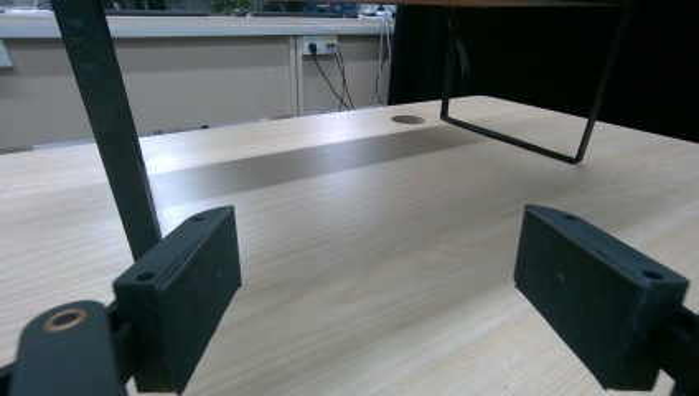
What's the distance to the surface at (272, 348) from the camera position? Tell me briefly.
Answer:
The surface at (272, 348) appears at a camera distance of 171mm.
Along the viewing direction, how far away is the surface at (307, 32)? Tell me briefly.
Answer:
The surface at (307, 32) lies at roughly 1537mm from the camera.
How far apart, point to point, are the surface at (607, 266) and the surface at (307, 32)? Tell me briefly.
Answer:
As the crow flies, the surface at (607, 266) to the surface at (307, 32) is 1654mm.
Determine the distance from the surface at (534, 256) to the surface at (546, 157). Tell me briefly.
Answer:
From the surface at (534, 256) to the surface at (546, 157) it is 380mm.
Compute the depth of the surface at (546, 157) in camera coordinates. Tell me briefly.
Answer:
From the lens, the surface at (546, 157) is about 416mm away.
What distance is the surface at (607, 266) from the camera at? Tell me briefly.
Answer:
The camera sees the surface at (607, 266) at a depth of 68mm.
